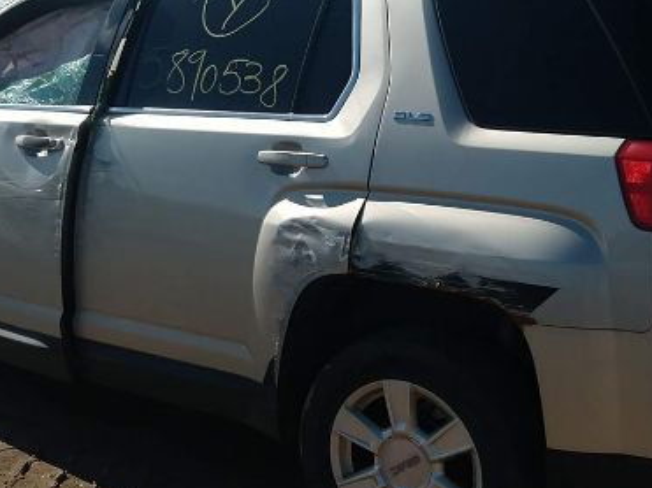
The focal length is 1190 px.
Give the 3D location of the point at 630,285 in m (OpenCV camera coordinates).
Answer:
(0.79, 0.11, 3.10)

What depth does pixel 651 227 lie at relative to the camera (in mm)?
3078

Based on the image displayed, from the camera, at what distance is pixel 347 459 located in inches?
146

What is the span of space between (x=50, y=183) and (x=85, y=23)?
659 mm

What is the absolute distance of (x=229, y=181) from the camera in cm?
387

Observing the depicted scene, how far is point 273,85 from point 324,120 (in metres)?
0.30

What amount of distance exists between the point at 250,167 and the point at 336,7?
1.91 feet

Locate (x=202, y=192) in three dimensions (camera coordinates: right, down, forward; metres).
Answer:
(-0.40, -0.17, 3.93)

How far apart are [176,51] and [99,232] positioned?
695mm

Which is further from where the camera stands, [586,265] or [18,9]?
[18,9]

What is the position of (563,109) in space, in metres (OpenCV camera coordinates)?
(0.65, -0.37, 3.30)

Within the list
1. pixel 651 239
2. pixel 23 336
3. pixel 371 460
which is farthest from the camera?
pixel 23 336

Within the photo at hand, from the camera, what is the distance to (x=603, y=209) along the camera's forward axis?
123 inches

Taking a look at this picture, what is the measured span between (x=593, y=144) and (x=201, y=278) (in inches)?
55.8

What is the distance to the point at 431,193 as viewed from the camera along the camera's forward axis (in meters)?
3.43

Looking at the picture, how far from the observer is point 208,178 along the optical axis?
393cm

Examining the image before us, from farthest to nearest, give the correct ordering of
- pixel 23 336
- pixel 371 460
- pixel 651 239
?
pixel 23 336, pixel 371 460, pixel 651 239

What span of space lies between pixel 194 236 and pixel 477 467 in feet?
4.04

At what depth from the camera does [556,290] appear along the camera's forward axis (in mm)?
3178

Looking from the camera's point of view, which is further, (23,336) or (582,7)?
(23,336)

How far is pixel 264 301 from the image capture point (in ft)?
12.4

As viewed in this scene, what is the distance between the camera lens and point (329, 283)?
3660 mm

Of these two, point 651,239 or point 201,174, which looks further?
point 201,174
